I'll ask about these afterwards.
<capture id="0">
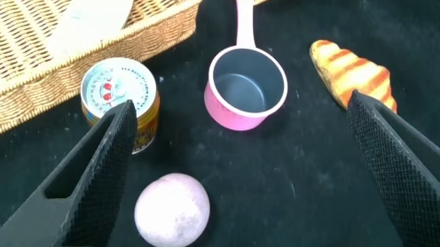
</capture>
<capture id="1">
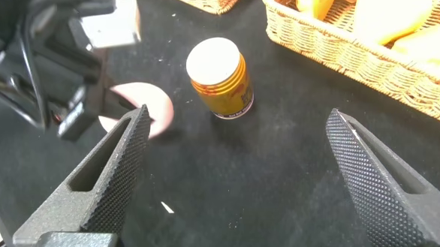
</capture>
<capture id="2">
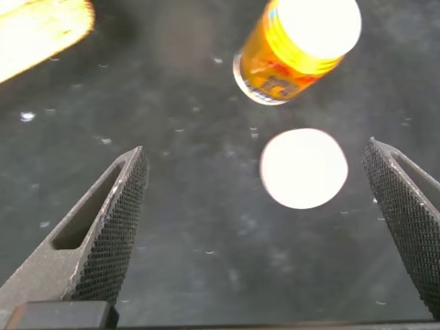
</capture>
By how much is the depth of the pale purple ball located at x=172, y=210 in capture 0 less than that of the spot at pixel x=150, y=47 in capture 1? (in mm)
174 millimeters.
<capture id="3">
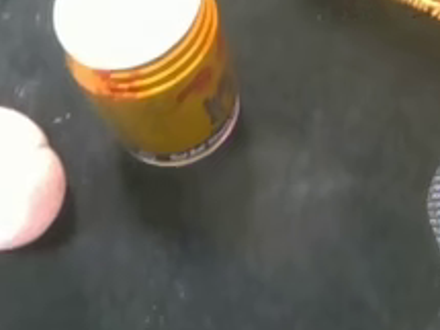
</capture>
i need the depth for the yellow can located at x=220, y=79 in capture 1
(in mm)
~253 millimeters.
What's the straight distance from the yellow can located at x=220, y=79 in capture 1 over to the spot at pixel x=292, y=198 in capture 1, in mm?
~156 millimeters.
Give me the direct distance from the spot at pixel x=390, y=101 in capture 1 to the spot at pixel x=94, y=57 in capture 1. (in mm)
~326 millimeters.
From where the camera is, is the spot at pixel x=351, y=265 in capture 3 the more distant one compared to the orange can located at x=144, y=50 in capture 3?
Yes.
